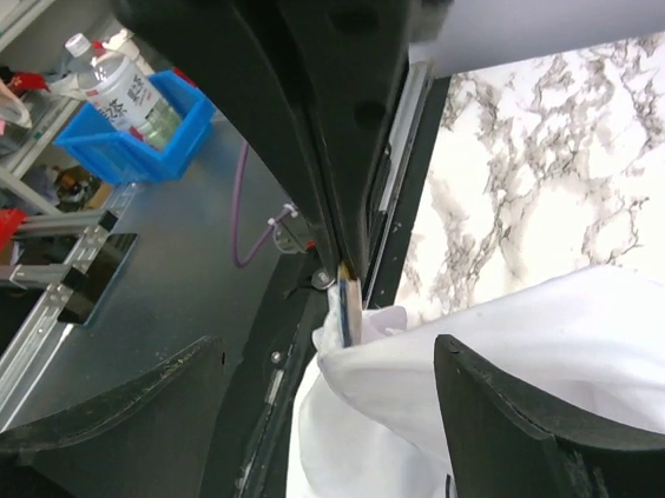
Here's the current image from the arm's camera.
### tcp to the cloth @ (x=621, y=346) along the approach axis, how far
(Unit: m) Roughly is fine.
About 0.01 m.

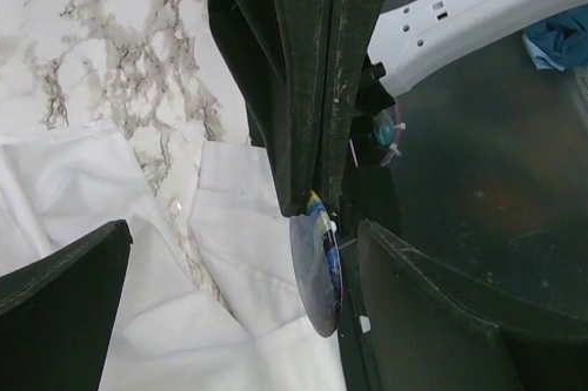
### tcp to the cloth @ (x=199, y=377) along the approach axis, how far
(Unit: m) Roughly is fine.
About 0.02 m.

